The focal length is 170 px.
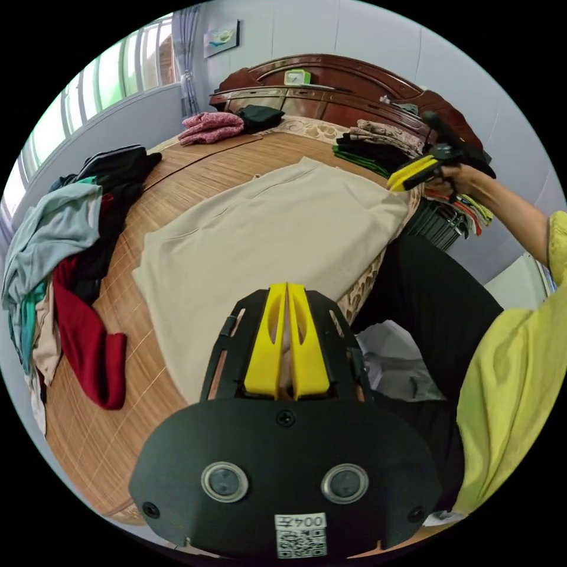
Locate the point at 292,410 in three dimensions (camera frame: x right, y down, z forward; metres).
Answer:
(0.002, 0.042, 0.048)

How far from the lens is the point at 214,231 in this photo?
28.3 centimetres

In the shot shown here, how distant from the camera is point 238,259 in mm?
252

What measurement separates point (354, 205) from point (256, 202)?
8.57 inches

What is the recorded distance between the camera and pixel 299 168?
0.409 meters

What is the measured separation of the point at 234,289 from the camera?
22.6 cm

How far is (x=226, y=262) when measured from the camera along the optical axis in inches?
9.86

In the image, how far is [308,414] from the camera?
0.047m

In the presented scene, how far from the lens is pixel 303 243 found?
0.879 feet

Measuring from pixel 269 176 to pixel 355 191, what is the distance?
0.230 meters

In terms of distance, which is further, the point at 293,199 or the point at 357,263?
the point at 293,199

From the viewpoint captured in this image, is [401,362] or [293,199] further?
[401,362]

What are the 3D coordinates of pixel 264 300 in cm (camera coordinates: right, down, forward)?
(-1.3, 0.8, 10.5)

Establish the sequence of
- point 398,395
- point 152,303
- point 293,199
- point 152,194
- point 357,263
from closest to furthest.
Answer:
1. point 152,303
2. point 357,263
3. point 293,199
4. point 152,194
5. point 398,395

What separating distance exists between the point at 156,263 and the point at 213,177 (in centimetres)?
37.8

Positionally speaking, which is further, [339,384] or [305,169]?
[305,169]

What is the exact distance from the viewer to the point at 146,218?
34.8cm

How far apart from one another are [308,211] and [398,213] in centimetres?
24.0

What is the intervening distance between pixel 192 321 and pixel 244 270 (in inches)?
4.13

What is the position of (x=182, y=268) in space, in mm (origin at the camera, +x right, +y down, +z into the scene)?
(-169, -34, 241)

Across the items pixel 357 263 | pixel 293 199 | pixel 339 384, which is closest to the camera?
pixel 339 384

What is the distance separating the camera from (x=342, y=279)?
24.7 centimetres

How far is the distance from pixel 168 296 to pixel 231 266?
10.8 centimetres
